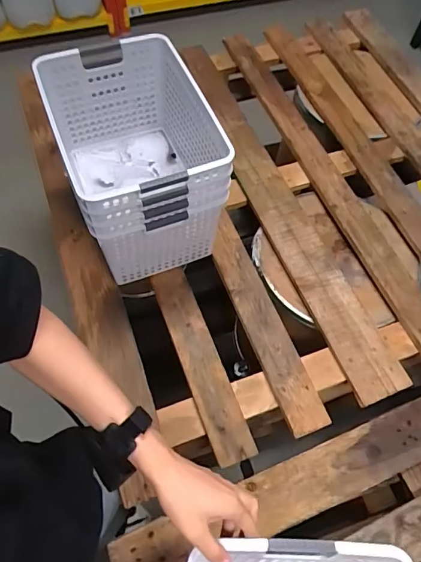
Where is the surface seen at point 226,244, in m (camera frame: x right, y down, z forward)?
(0.035, -0.079, 0.942)

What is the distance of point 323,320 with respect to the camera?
0.901 m

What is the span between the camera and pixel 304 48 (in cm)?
135.3

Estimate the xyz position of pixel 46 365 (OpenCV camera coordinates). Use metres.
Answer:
(-0.162, 0.084, 0.427)

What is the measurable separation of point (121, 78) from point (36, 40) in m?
1.708

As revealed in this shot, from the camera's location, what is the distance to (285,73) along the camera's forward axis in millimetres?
1406

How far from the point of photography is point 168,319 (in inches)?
35.53

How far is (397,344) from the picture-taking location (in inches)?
34.80

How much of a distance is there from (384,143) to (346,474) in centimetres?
86.9

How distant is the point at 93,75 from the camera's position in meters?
0.831

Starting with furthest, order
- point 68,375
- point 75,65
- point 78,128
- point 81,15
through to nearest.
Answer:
1. point 81,15
2. point 78,128
3. point 75,65
4. point 68,375

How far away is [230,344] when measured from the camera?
1445mm

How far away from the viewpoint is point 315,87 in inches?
52.95

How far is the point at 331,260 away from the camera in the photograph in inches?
37.96

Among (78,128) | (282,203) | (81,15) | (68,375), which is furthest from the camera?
(81,15)

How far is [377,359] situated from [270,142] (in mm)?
1056

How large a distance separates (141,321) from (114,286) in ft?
2.413

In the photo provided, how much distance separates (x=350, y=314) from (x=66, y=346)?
632mm

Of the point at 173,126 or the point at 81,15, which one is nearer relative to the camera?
the point at 173,126

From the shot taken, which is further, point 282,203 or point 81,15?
point 81,15

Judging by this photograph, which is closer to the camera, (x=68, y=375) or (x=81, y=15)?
(x=68, y=375)

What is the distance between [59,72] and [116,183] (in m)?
0.229

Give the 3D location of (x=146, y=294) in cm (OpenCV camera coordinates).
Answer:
(-21.5, 4.5, 146.0)
